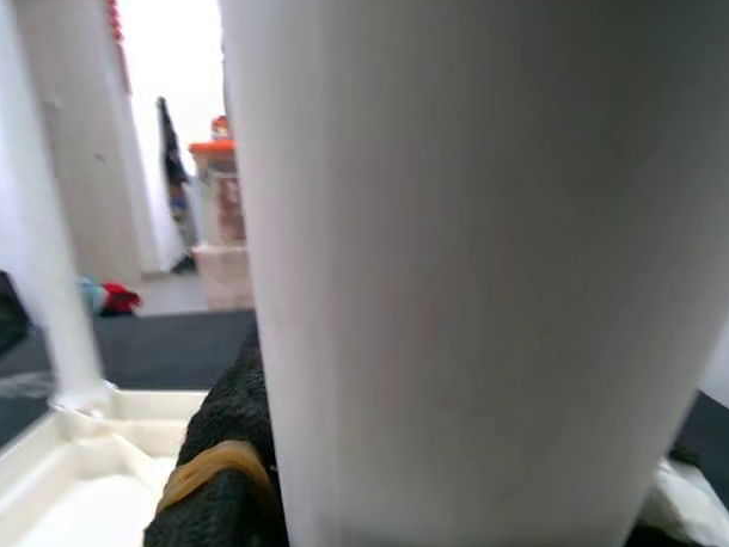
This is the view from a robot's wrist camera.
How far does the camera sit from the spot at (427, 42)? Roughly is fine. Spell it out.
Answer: four centimetres
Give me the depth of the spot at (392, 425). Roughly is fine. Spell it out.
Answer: six centimetres
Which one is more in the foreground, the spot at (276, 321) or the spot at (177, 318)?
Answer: the spot at (276, 321)
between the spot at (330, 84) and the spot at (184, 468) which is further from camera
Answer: the spot at (184, 468)
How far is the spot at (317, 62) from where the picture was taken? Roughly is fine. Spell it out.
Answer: five centimetres
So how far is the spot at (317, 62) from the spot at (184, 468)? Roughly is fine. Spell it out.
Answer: six centimetres
